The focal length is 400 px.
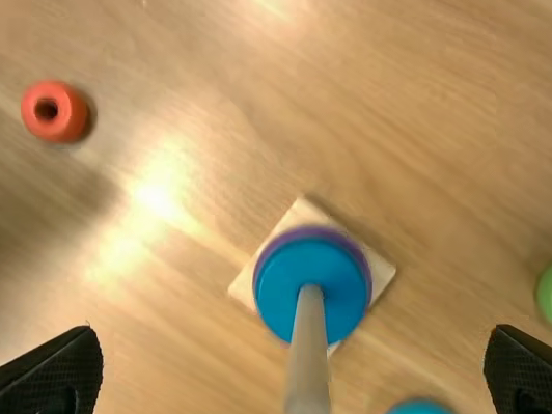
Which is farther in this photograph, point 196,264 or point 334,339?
point 196,264

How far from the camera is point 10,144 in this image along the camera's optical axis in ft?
1.01

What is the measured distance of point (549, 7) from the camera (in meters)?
0.27

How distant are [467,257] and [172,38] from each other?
0.27 m

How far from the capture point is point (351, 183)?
0.947 ft

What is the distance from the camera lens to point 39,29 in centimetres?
30.0

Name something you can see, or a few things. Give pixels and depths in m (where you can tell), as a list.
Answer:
- peg (306,364): 0.132 m
- purple ring (355,247)
- dark blue ring (282,292)

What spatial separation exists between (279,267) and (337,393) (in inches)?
5.14

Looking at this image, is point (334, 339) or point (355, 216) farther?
point (355, 216)

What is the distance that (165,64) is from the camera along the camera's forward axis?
294 millimetres

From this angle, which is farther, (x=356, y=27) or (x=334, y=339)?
(x=356, y=27)

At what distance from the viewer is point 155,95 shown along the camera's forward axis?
0.972 ft

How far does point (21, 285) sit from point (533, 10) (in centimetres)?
42.6

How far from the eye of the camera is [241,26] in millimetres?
288

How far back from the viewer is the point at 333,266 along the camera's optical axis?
0.23 m

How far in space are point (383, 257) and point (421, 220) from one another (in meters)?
0.04

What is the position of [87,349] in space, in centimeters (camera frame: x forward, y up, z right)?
(9.2, -3.2, -4.3)

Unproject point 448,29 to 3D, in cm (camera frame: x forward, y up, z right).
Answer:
(27.6, 12.6, 12.2)
